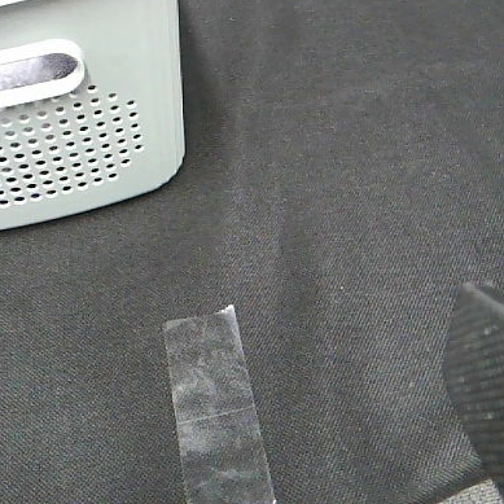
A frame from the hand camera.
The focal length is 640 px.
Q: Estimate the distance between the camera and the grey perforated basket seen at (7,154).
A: Close to 389 millimeters.
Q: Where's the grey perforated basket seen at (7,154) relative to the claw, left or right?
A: The answer is left.
